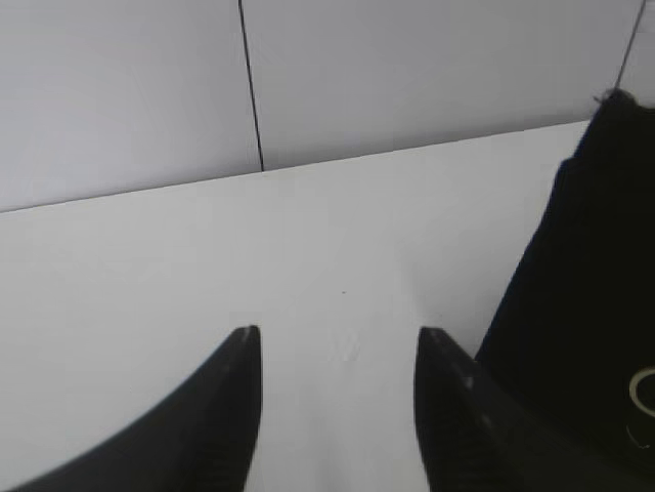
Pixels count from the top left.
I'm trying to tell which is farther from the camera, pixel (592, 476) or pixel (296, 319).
Pixel (296, 319)
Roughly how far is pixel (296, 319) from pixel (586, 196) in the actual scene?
~21.1 cm
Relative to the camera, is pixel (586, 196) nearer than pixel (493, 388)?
No
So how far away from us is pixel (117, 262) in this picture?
~40.3 cm
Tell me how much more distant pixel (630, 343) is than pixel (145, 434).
~11.4 cm
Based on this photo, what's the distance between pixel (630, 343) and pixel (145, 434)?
~18.0 cm
